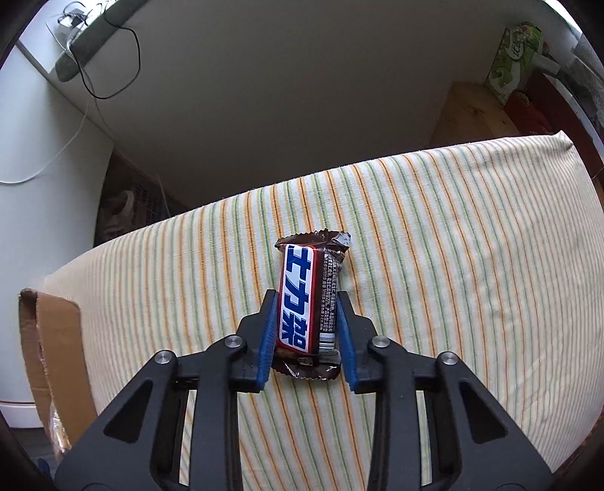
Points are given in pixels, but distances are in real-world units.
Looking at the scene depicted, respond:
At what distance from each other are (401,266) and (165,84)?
51.8 centimetres

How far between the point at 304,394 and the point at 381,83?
1.965 feet

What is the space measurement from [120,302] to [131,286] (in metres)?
0.023

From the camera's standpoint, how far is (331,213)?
12.9 centimetres

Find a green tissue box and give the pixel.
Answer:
(515,60)

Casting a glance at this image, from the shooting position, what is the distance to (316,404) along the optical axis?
105 mm

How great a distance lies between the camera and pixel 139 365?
132mm

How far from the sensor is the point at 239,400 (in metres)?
0.113

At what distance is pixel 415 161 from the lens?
125mm

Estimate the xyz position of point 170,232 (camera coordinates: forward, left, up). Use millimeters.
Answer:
(151, 98, 4)

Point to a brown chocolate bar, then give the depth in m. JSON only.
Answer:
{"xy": [307, 298], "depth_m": 0.098}

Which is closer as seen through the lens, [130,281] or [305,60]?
[130,281]

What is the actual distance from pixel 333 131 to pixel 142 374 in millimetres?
648

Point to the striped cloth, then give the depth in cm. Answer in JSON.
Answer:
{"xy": [452, 246], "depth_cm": 11.0}

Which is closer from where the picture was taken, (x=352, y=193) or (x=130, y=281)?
(x=352, y=193)

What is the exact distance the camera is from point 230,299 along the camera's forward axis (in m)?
0.129

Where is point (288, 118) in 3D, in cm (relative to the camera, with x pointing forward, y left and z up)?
(51.9, 3.3, 29.6)

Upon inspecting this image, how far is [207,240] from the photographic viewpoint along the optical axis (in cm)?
14.2

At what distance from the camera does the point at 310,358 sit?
98mm

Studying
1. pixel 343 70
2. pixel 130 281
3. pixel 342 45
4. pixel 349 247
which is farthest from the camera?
pixel 343 70
